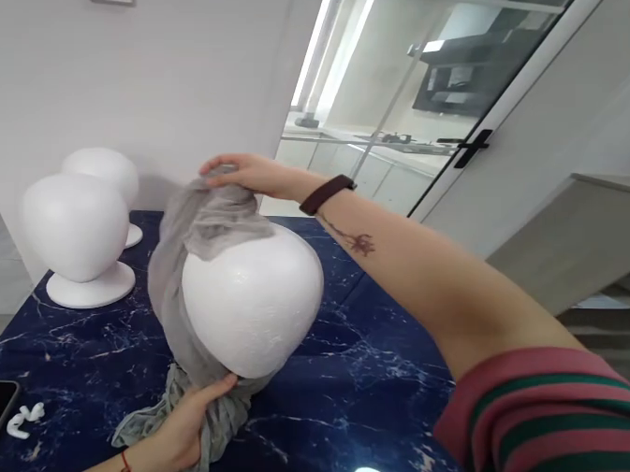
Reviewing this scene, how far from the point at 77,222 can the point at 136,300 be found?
23.1 cm

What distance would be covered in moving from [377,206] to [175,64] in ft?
3.059

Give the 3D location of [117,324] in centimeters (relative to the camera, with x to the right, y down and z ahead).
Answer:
(-31.3, 20.0, 40.6)

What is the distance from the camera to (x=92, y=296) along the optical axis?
1.348 feet

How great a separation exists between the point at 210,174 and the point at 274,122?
1.537 feet

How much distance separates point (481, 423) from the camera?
0.232 meters

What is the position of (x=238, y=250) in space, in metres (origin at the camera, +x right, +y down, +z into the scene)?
(-0.070, 0.018, 0.277)

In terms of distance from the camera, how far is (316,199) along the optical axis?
0.324m

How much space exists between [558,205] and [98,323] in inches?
55.92

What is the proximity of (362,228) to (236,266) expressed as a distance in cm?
12.7

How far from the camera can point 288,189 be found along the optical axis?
0.333 metres

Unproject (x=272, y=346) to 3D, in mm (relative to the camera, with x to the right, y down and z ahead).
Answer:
(-40, 144, 290)

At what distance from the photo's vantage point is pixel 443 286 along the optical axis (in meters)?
0.284

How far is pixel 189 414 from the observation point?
28.5 centimetres

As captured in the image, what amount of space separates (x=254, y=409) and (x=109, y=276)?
1.146 ft

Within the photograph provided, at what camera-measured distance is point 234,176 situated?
336 millimetres

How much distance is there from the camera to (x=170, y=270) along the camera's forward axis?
0.349 m

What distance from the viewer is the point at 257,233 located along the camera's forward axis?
0.288 meters
